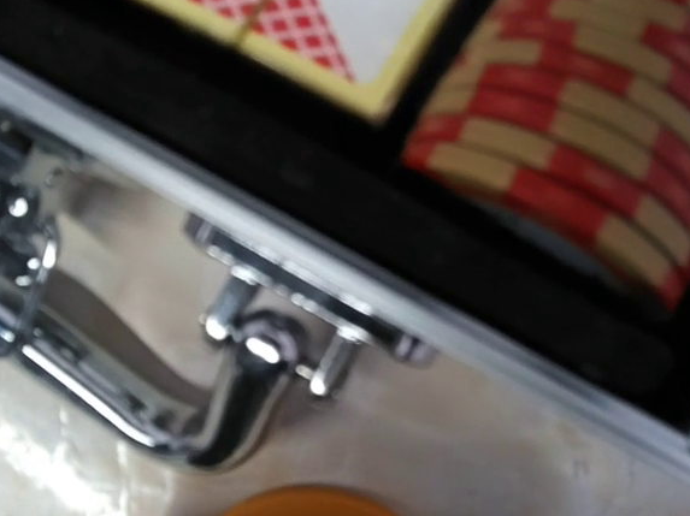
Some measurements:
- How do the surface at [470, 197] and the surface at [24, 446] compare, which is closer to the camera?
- The surface at [470, 197]
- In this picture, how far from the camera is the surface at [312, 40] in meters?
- 0.080 meters
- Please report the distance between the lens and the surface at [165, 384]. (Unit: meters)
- 0.099 meters
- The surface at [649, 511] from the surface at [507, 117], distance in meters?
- 0.080 meters
